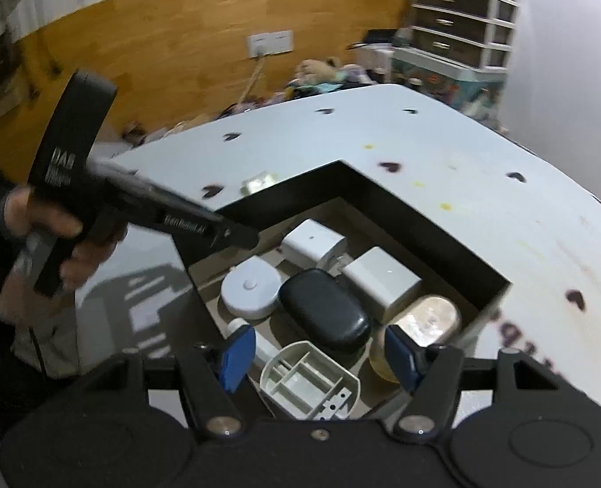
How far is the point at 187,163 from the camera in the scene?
47.1cm

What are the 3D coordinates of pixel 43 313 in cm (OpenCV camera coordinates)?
(-68.3, 17.8, 65.8)

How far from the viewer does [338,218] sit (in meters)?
0.330

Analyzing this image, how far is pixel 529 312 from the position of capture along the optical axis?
248 mm

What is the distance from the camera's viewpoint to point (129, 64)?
87.3 centimetres

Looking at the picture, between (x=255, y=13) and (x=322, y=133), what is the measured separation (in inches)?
31.72

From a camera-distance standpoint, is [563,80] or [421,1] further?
[421,1]

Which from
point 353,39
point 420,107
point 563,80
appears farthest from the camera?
point 353,39

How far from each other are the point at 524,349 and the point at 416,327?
11.8 cm

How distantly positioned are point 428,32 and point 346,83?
37.4cm

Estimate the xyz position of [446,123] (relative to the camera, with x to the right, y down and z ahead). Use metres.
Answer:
(0.265, -0.224, 0.536)

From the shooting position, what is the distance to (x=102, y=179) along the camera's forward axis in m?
0.165

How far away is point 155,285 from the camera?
11.91 inches

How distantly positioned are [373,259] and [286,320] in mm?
88

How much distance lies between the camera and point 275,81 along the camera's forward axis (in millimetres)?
1161

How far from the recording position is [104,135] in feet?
3.186

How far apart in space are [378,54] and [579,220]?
1.039 metres

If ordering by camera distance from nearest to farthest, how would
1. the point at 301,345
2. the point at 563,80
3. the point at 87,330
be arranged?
the point at 301,345 < the point at 87,330 < the point at 563,80

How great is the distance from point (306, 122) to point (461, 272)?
410 millimetres

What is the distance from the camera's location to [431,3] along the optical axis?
866 mm

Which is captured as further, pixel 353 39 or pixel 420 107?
pixel 353 39

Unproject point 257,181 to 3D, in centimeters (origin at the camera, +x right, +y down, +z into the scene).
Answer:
(-5.4, -7.8, 40.2)

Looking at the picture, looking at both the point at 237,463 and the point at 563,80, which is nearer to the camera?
the point at 237,463
